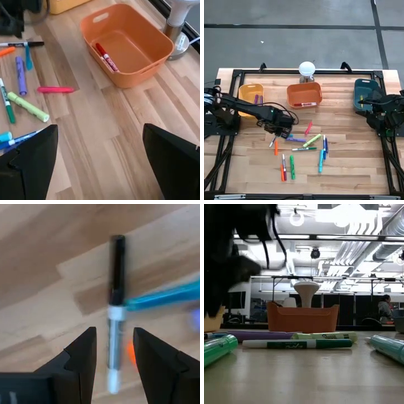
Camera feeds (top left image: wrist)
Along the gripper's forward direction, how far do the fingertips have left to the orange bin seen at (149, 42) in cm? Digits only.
36.6
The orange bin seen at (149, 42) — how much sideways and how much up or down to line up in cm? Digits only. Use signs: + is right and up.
(14.3, 3.3)
